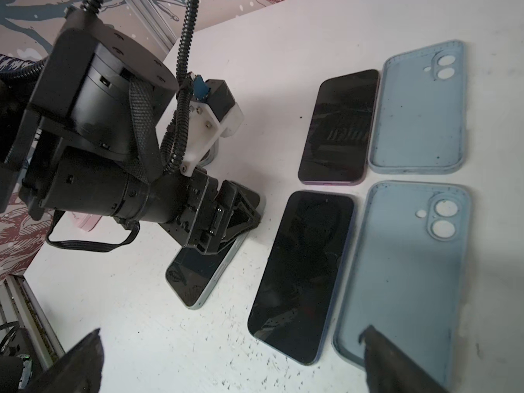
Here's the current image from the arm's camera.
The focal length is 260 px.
**I need to know which is nearer the camera, the light blue phone case at (402, 294) or the bare black phone at (334, 153).**
the light blue phone case

**Can the hand, opened 4.2 centimeters, get around the bare black phone at (334, 153)?**
no

**I'd like to know the distance between the bare black phone at (334, 153) and the light blue phone case at (402, 294). No need to be exact.**
15 centimeters

